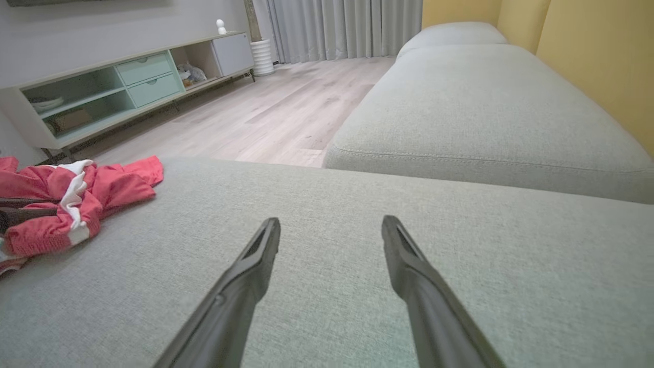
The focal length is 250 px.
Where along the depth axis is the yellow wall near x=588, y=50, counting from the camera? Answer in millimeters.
640 mm

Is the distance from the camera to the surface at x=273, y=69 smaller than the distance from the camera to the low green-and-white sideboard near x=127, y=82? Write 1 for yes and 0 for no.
0

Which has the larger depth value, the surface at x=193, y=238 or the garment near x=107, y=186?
the garment near x=107, y=186

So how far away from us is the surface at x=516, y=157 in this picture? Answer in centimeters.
39.1 cm

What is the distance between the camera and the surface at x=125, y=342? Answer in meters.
0.180 m

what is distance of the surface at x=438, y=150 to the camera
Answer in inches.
17.1 in

